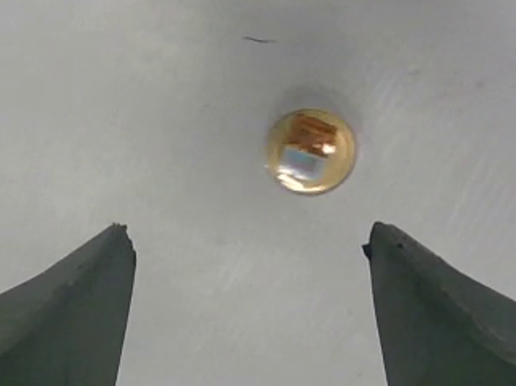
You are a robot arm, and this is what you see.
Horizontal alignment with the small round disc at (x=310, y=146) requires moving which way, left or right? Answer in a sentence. The small round disc at (x=310, y=146) is positioned to the gripper's right.
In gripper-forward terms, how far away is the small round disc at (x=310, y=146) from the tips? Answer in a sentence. The axial distance from the jaws to the small round disc at (x=310, y=146) is 3.4 in.
